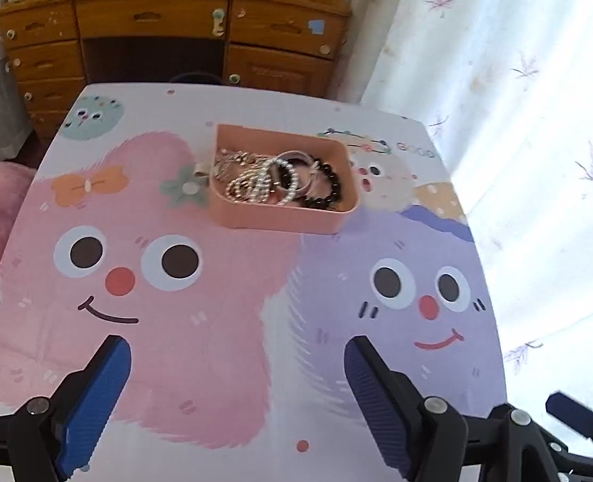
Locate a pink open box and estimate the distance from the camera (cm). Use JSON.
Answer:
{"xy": [280, 218], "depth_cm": 37.1}

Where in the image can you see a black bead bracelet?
(329, 174)

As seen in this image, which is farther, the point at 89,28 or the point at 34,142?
the point at 34,142

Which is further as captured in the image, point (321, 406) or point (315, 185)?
point (315, 185)

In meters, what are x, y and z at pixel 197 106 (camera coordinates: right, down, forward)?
(-0.154, -0.222, 0.484)

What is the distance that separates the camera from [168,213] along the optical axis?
36.8 centimetres

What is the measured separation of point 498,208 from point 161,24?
98.0cm

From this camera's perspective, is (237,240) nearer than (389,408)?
No

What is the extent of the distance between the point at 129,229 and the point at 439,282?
40.4cm

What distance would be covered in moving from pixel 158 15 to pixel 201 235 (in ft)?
2.669

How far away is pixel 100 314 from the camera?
28.6cm

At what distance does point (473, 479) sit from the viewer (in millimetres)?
286

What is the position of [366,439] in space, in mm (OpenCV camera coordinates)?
(82, 204, 291)

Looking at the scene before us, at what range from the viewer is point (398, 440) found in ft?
0.239

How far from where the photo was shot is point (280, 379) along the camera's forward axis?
1.000ft

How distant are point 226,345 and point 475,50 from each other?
0.580m

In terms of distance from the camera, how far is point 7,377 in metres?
0.217

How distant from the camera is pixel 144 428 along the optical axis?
0.244 m

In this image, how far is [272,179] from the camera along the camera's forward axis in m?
0.407
